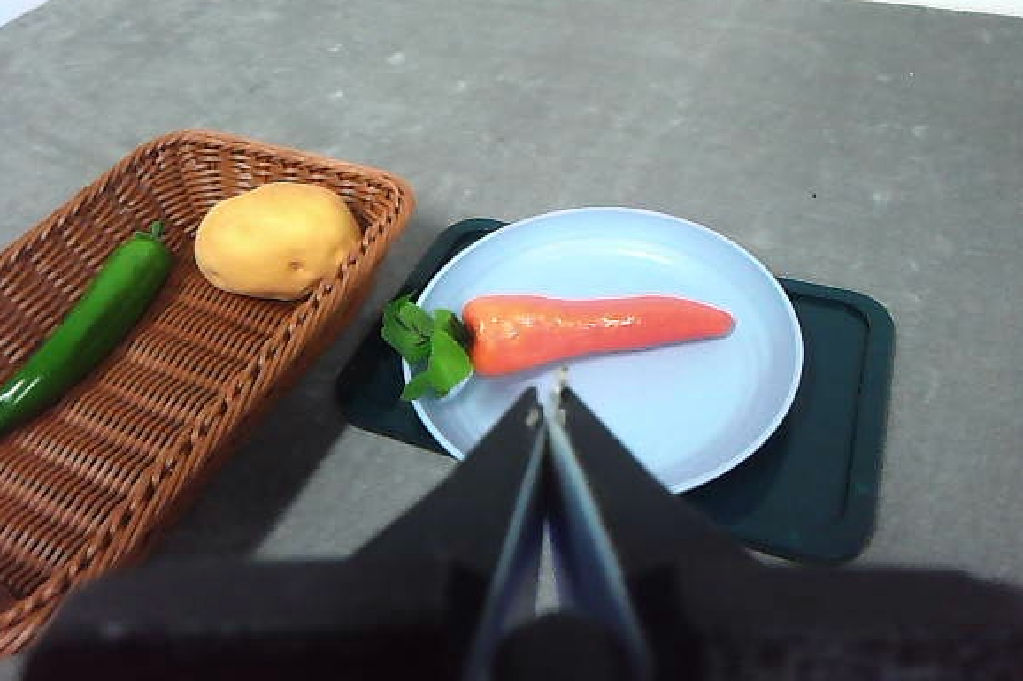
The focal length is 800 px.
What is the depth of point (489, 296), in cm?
40.2
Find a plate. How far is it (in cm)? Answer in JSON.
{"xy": [675, 418], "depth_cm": 38.5}
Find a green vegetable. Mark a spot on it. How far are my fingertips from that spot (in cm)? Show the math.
Where the fingertips would meet: pixel (553, 445), depth ≈ 12.3 cm
Green vegetable: pixel (73, 336), depth ≈ 40.5 cm
Forward = object depth − fingertip depth = 40.5 − 12.3 = 28.2 cm
Right of the fingertips ≈ -24.0 cm
Down from the fingertips ≈ 1.2 cm
Straight-line distance = √(forward² + right² + down²) = √(28.2² + (-24.0)² + 1.2²) = 37.0 cm
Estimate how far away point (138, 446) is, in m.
0.389
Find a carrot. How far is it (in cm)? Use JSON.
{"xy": [595, 329], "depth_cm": 39.9}
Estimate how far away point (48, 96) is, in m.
0.680
